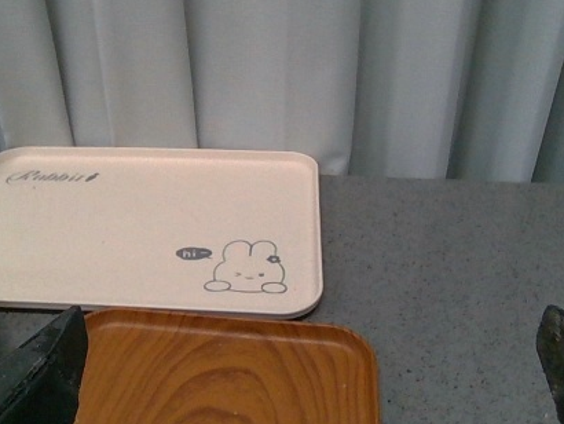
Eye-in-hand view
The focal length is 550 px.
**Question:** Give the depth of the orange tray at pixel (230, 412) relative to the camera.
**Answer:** 35.2 centimeters

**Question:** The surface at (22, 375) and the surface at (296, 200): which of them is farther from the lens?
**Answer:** The surface at (296, 200)

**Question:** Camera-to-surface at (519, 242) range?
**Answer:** 52.0 centimeters

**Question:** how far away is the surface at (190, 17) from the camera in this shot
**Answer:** 54.7 centimeters

